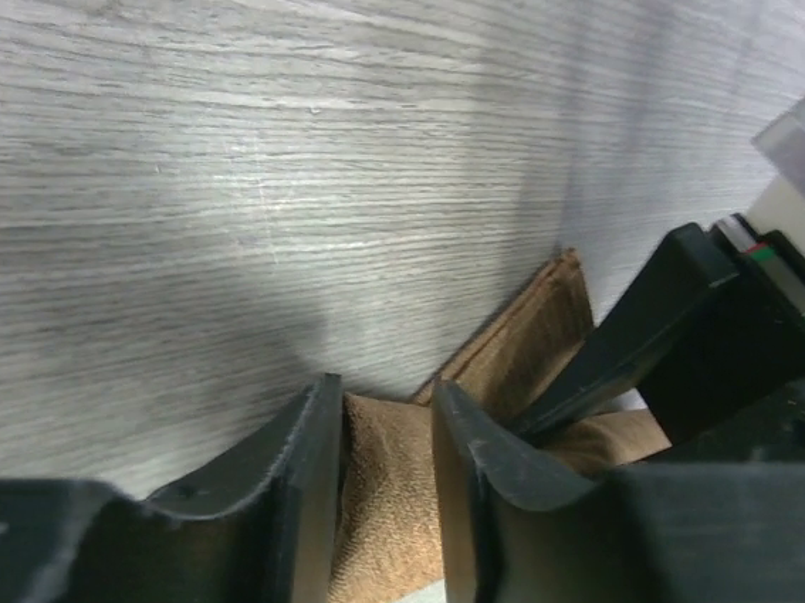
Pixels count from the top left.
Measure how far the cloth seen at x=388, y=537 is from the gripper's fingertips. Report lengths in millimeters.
~39mm
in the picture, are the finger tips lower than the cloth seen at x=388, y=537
no
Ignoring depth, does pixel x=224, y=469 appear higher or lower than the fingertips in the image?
lower
